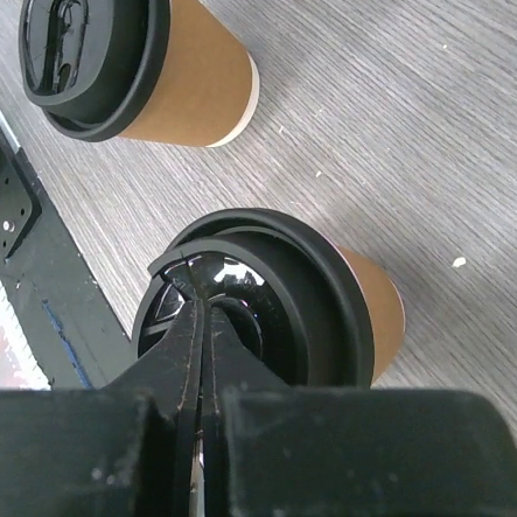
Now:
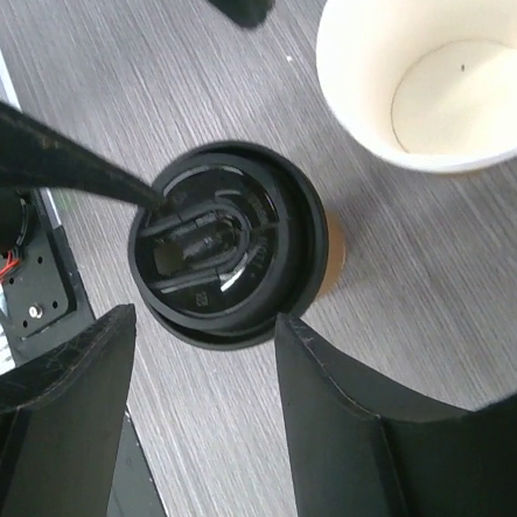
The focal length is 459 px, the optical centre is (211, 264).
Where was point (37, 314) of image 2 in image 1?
[10, 227]
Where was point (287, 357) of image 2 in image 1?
on the gripper
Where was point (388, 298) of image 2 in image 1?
[267, 40]
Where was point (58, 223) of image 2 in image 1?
[18, 146]
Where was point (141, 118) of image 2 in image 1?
hidden
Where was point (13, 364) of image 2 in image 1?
[4, 292]
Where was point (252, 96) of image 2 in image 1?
out of view
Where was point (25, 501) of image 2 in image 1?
on the gripper
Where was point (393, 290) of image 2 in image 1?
[270, 30]
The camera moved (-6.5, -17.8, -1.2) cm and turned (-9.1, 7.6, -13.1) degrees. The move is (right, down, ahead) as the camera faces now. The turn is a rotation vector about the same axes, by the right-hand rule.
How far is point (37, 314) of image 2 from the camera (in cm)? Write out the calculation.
In image 1: (10, 227)
Lens distortion: small
With the camera's turn undone = (10, 227) rotated by (9.1, -7.6, 13.1) degrees = (-52, 90)
Parallax in y = 90 - 314 = -224 px
Pixels from centre = 90 - 264 = -174 px
Depth = (focal length × move down - pixels from centre × move ahead) / parallax = (459 × (-17.8) - (-174) × (-1.2)) / (-224) = (-8170.2 - 208.8) / (-224) = -8379 / (-224) = 37.4 cm
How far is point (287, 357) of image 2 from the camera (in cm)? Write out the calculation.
In image 1: it moves with the camera, so can't triangulate
Depth by eye ≈ 11.8 cm
